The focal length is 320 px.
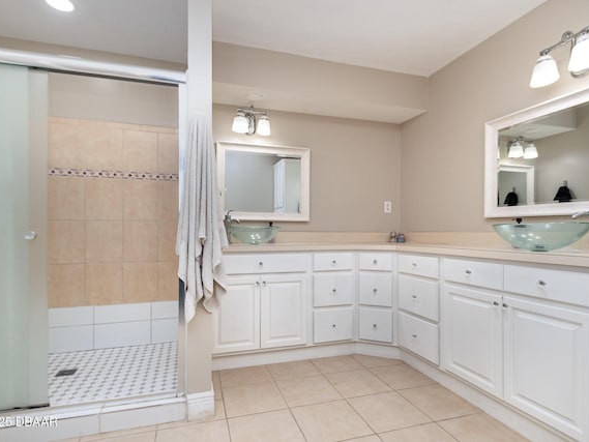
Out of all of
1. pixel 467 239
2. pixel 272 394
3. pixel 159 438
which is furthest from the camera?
pixel 467 239

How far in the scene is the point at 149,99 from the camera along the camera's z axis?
2719 millimetres

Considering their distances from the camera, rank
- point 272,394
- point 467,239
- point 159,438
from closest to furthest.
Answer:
point 159,438, point 272,394, point 467,239

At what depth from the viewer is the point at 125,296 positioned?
266cm

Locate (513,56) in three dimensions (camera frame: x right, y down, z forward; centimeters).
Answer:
(143, -107, 202)

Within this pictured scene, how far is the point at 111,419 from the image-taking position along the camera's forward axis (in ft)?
5.21

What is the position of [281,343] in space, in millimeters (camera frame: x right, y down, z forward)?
(-96, 906, 2360)

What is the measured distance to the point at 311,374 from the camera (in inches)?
87.2

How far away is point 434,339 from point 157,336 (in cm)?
218

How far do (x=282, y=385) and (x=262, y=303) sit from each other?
1.82 ft

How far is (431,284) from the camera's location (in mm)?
2077

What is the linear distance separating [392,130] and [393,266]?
57.5 inches

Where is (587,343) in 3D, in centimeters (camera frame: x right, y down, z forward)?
(116, 48, 122)

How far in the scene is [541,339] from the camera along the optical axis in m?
1.39

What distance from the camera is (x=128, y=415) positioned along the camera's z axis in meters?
1.61

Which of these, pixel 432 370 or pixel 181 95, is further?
pixel 432 370

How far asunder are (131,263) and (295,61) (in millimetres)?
2115

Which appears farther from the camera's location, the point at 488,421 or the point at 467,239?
the point at 467,239

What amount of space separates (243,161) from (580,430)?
100 inches

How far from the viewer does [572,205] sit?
1.68m

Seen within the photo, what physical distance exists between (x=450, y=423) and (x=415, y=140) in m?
2.27

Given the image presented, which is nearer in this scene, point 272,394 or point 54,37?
point 272,394

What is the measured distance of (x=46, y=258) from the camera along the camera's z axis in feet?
5.37
